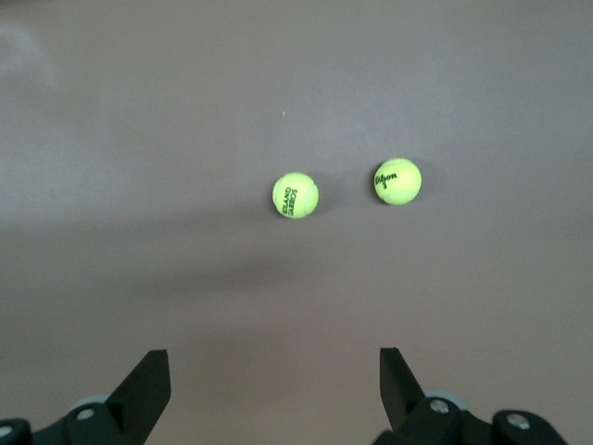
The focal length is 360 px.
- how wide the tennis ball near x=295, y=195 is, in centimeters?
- 6.6 cm
